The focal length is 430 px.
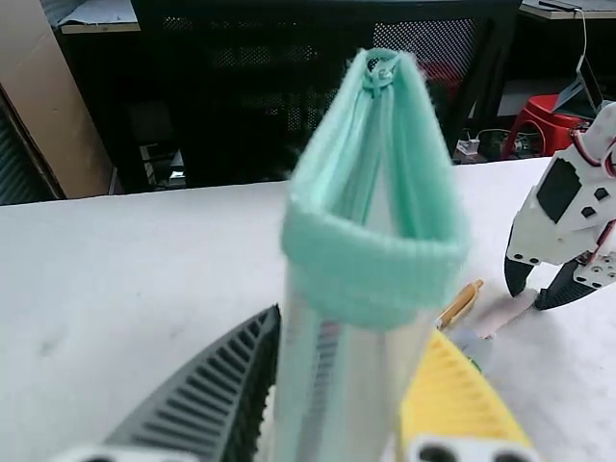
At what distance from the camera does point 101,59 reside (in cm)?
138.9

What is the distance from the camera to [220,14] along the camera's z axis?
17.74 inches

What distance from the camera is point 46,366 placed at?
0.966 feet

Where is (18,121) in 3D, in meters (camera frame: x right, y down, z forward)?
(-0.567, -0.214, 0.852)

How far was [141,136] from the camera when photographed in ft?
5.457

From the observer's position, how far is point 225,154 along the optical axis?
63.7 centimetres

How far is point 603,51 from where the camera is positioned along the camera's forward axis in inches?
61.82

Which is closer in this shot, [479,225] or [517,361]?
[517,361]

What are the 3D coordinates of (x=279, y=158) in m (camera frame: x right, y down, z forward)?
(-0.042, -0.107, 0.641)

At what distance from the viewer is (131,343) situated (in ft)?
1.021

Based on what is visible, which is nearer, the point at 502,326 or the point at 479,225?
the point at 502,326

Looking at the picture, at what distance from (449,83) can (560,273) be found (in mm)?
380

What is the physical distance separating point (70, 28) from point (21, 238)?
1080 mm

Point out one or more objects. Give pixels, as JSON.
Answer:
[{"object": "pouch", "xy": [371, 261]}]

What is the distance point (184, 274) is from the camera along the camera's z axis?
0.370 metres

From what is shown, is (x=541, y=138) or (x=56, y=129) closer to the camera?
(x=56, y=129)

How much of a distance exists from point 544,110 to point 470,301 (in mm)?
1569

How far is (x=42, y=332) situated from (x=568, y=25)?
6.460 feet
